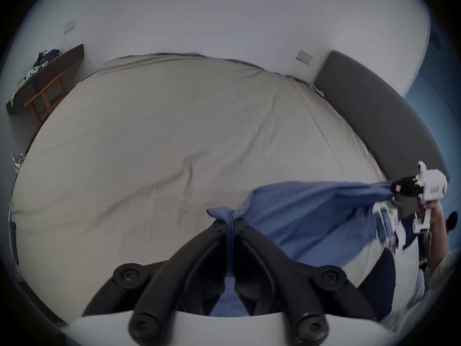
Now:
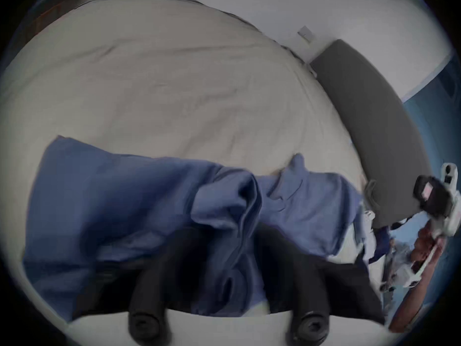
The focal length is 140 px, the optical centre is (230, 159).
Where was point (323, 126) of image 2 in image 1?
[340, 165]
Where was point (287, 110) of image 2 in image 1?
[314, 176]
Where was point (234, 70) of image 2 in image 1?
[277, 164]
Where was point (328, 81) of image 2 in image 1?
[335, 97]
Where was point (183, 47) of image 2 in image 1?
[241, 159]
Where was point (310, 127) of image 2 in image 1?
[331, 176]
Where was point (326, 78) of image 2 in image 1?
[332, 94]
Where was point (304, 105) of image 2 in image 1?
[324, 156]
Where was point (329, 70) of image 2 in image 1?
[332, 85]
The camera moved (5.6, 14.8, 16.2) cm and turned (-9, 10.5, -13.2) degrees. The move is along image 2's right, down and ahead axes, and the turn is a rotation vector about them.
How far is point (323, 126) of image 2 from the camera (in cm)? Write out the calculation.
Same point in image 1: (340, 165)
Lens distortion: too large to triangulate
Depth by eye ≈ 39.8 cm
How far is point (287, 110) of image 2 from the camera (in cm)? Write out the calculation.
Same point in image 1: (314, 176)
Lens distortion: too large to triangulate
Depth by eye ≈ 28.1 cm
